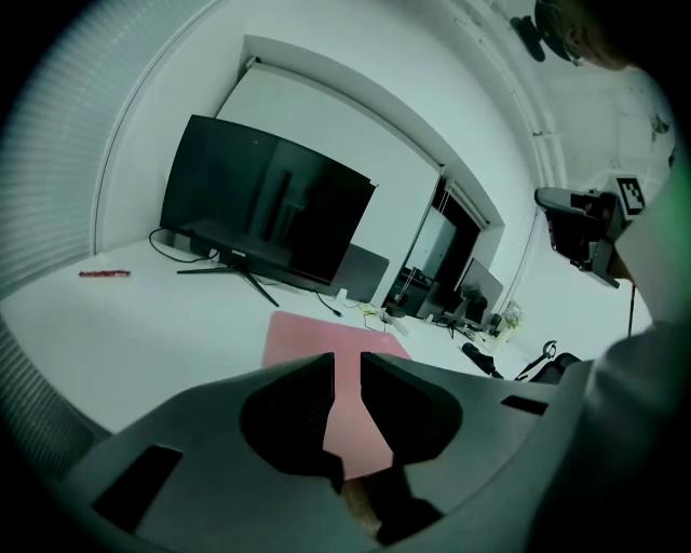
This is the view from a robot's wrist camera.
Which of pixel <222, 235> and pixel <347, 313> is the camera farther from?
Pixel <347, 313>.

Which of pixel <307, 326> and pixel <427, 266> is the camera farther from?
Pixel <427, 266>.

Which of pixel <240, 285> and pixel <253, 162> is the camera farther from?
Pixel <240, 285>.

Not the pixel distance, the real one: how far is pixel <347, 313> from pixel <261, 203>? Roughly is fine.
498 mm.

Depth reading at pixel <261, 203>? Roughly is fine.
419 mm.

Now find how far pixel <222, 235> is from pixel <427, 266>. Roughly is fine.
1440 mm.

